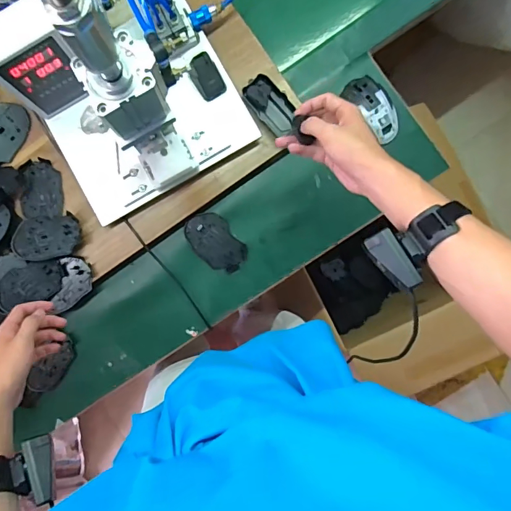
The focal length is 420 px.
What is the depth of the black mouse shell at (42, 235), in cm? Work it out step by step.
Edges: (10, 243), (82, 235)
Physical size: about 12.4 cm
Apparent size = sqrt((82 - 10)^2 + (243 - 235)^2) = 72 px
Depth = focal length * physical size / apparent size = 420 * 12.4 / 72 = 72.3 cm
